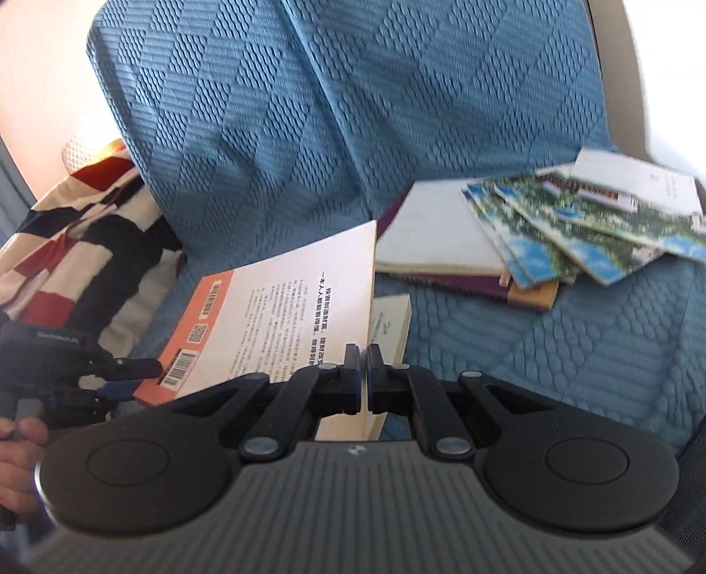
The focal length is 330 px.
How far into the scene is the purple book located at column 446, row 283, counting from the camera? No need to be exact.

roughly 10 inches

Note to self: check how much farther the point at column 326, row 99 is from the camera than the point at column 516, row 398. No need to be exact.

roughly 11 inches

Say whether the point at column 143, row 142 is located less than 7 inches from the camera that shot this. (yes/no)

no

Tell me the distance from the viewpoint to the point at column 312, row 22. No need to be exact.

roughly 11 inches

